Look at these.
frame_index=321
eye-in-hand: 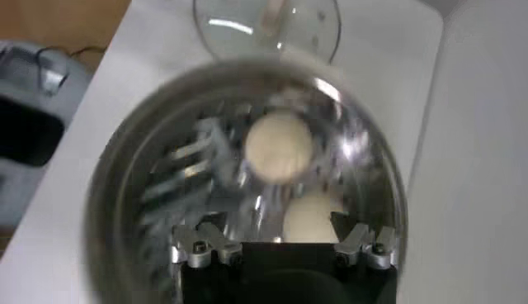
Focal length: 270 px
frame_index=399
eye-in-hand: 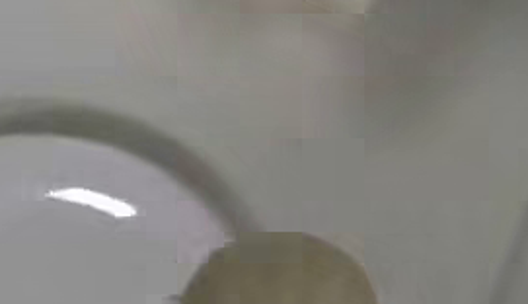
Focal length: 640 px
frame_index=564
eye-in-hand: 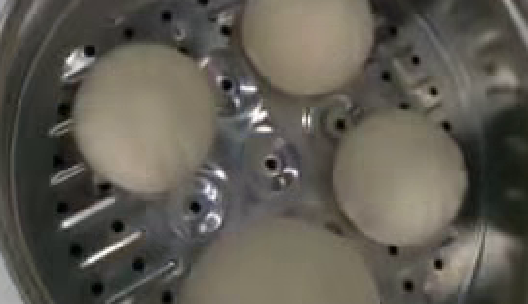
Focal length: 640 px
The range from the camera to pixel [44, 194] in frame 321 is 41.7 cm.
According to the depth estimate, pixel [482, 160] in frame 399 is 56.3 cm from the camera.
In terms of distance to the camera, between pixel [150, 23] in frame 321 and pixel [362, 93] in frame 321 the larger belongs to pixel [362, 93] in frame 321.
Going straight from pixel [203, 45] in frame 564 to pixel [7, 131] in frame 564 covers 12.6 cm.
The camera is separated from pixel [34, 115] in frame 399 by 46.3 cm.
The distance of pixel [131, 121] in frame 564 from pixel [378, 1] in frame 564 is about 16.4 cm.
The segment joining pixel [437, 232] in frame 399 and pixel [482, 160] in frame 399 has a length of 7.4 cm.
